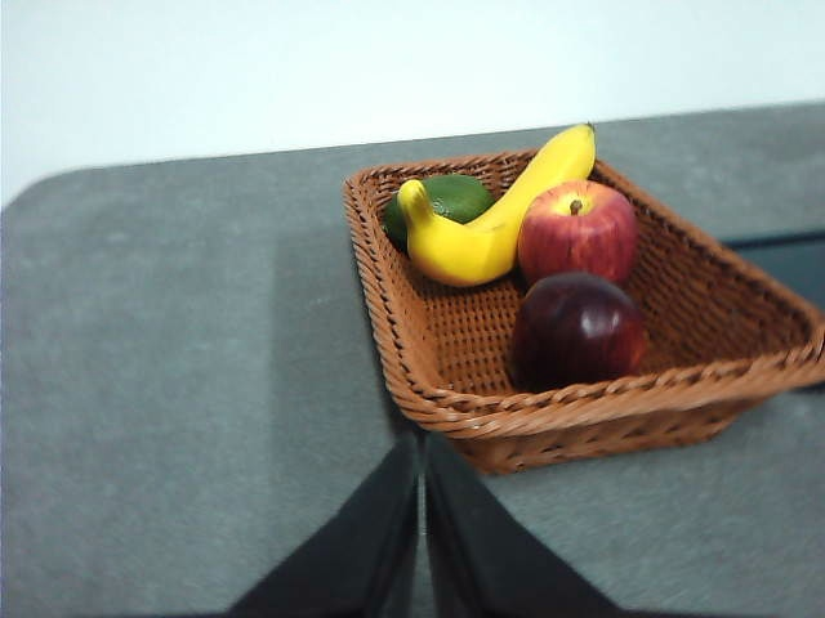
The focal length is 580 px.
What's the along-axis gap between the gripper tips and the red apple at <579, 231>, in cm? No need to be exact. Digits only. 21
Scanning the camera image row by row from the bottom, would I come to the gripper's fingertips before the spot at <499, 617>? Nope
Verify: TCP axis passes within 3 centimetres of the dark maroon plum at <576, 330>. Nope
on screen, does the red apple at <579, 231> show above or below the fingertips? Above
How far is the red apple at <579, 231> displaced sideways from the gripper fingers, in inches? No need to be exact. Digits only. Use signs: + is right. 3
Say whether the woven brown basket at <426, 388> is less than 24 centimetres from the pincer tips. Yep
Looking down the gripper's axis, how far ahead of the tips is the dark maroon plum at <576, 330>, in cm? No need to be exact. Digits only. 14
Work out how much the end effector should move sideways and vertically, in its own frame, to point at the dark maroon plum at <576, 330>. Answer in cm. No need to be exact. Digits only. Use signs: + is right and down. 7, 3
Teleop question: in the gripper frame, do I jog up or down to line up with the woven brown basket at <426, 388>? down
